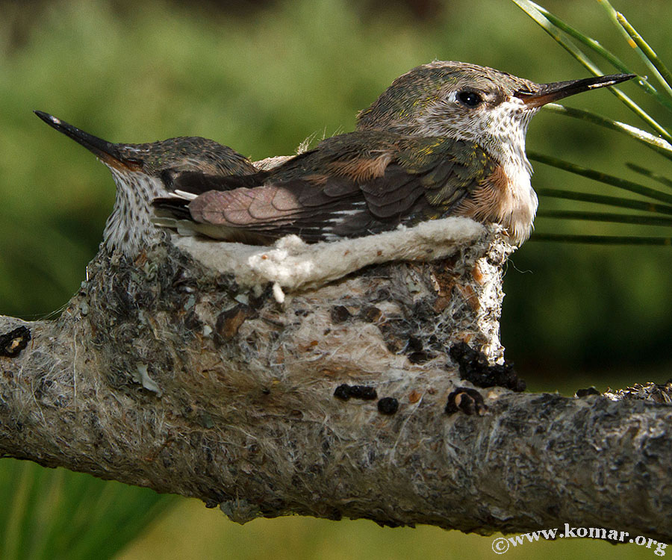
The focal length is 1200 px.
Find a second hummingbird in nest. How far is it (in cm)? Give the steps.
Pixel: (393, 166)
Edges: (157, 214), (632, 76)
Apparent size = √((632 − 157)² + (214 − 76)²) = 495 px
Actual size ≈ 6.0 cm
Distance = focal length × actual size / apparent size = 1200 × 6.0 / 495 = 14.5 cm
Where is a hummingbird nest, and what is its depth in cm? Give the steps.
Pixel: (281, 353)
Edges: (65, 405), (498, 312)
Apparent size = √((498 − 65)² + (405 − 312)²) = 443 px
Actual size ≈ 5.0 cm
Distance = focal length × actual size / apparent size = 1200 × 5.0 / 443 = 13.5 cm
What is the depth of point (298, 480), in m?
0.129
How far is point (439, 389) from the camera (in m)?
0.124
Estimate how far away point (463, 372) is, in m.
0.125
